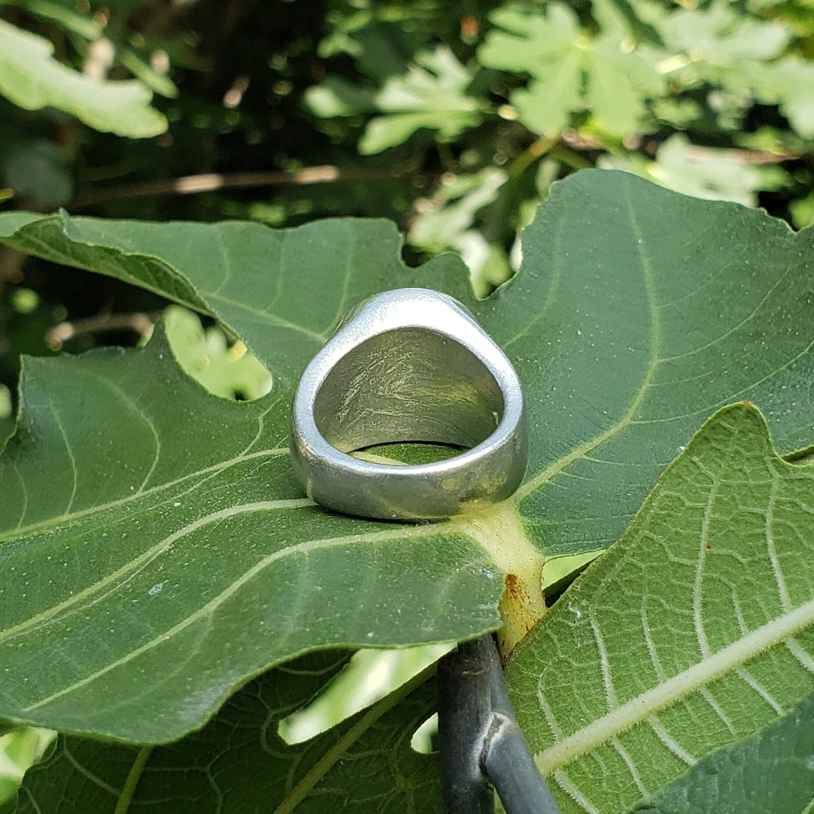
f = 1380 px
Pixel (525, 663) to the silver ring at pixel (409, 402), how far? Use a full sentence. The distance from pixel (525, 663) to the silver ring at pixel (409, 402) is 3.6 cm.
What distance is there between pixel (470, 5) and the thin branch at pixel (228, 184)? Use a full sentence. Measured in 3D, the distance from pixel (470, 5) to the thin branch at pixel (228, 184) is 10.1 cm.
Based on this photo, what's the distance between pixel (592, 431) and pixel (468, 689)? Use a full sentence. Pixel (468, 689) lies at a distance from pixel (592, 431) of about 3.7 cm.
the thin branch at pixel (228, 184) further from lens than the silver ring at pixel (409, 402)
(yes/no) Yes.
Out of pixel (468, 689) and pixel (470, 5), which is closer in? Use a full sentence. Comparing how far pixel (468, 689) and pixel (470, 5) are from the camera, the nearer is pixel (468, 689).
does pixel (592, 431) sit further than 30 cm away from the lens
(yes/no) No.
